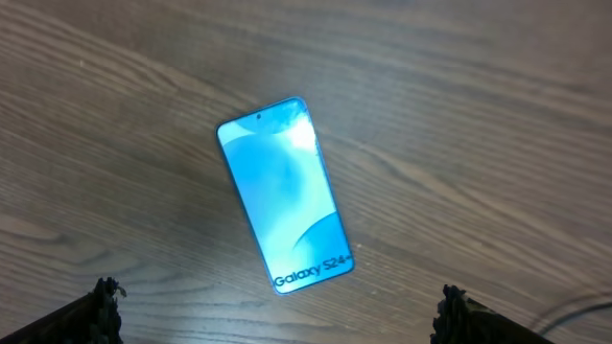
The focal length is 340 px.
[request] To get my fingers lined up with the phone at x=267, y=141, which way and how far do I move sideways in mm? Number only. Use signs: + is right.
[reply] -11
[request] How far into the scene is the phone at x=267, y=141, counting from the camera in mm? Number only.
[reply] 274
